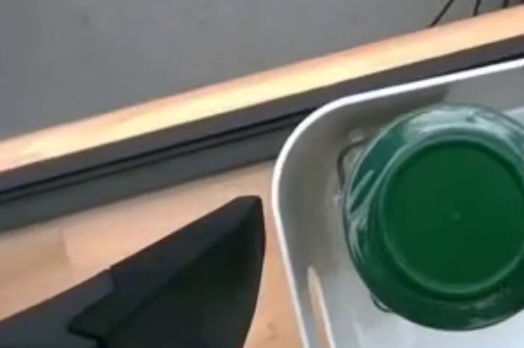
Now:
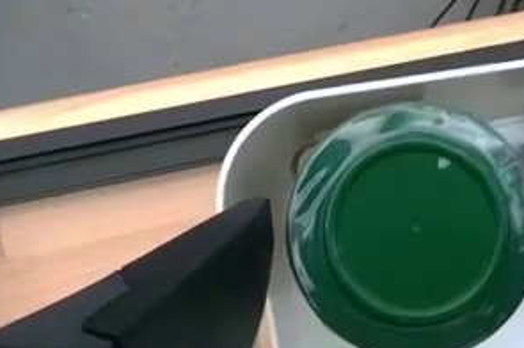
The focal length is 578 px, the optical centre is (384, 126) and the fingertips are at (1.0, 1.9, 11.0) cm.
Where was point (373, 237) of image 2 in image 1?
[420, 225]
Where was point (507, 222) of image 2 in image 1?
out of view
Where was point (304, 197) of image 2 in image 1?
[357, 194]
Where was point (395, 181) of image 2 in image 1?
[435, 175]
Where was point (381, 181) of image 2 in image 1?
[423, 176]
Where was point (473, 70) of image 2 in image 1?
[494, 66]
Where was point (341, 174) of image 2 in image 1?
[388, 171]
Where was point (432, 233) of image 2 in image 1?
[471, 219]
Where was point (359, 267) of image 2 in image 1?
[409, 252]
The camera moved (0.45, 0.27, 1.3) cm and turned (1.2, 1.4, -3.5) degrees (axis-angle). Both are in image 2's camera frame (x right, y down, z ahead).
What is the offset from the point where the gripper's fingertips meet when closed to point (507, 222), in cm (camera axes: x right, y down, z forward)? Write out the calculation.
Match in image 1: out of view, so can't triangulate
Estimated depth ≈ 10.9 cm
Right of the camera = (x − centre x) × depth / focal length = (507 − 384) × 10.9 / 578 = 2.3 cm
Down from the camera = (y − centre y) × depth / focal length = (222 − 126) × 10.9 / 578 = 1.8 cm
From the fingertips = (right, down, depth) − fingertips = (2.3, 1.8, 10.9) − (1.0, 1.9, 11.0) = (1.3, -0.1, -0.1) cm
Between the fingers? yes
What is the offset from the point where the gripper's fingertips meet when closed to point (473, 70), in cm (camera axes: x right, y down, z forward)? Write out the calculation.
Match in image 1: (494, 66)
Lens distortion: small
With the camera's turn undone = (494, 66) rotated by (-1.2, -1.4, 3.5) degrees = (482, 85)
Parallax in y = 85 − 70 = 15 px
Pixels from centre = 85 − 126 = -41 px
Depth = (focal length × move down − pixels from centre × move ahead) / parallax = (578 × 0.27 − (-41) × 1.3) / 15 = (156.06 − (-53.3)) / 15 = 209.36 / 15 = 14.0 cm
Right of the camera = (x − centre x) × depth / focal length = (473 − 384) × 14.0 / 578 = 2.2 cm
Down from the camera = (y − centre y) × depth / focal length = (70 − 126) × 14.0 / 578 = -1.4 cm
From the fingertips = (right, down, depth) − fingertips = (2.2, -1.4, 14.0) − (1.0, 1.9, 11.0) = (1.2, -3.3, 3.0) cm
Between the fingers? no
